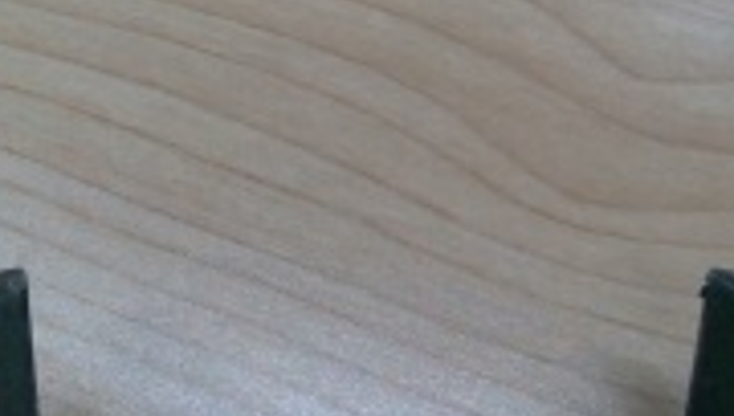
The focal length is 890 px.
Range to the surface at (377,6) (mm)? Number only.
142
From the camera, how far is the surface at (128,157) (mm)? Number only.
124
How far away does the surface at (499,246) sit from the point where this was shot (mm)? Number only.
118
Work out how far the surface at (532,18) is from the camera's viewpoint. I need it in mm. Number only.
142
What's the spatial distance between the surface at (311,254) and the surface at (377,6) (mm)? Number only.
47
